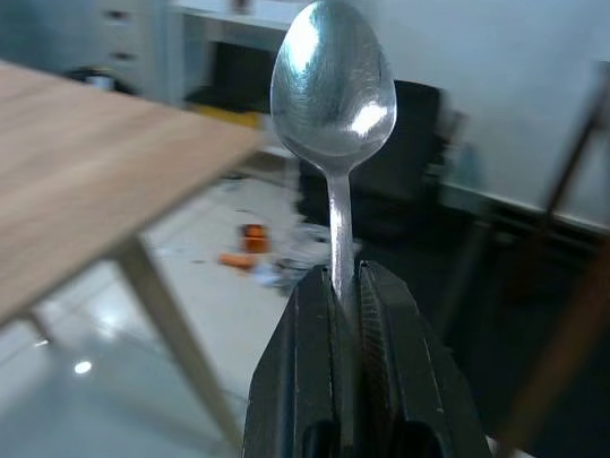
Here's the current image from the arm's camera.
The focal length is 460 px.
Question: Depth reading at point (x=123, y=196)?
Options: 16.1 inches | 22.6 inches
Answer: 16.1 inches

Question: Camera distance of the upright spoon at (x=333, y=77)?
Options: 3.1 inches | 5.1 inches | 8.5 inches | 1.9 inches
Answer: 5.1 inches

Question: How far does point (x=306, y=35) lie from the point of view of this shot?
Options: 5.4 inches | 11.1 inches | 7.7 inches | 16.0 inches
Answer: 5.4 inches

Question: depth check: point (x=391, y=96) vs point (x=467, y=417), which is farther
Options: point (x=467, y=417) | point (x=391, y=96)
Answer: point (x=391, y=96)

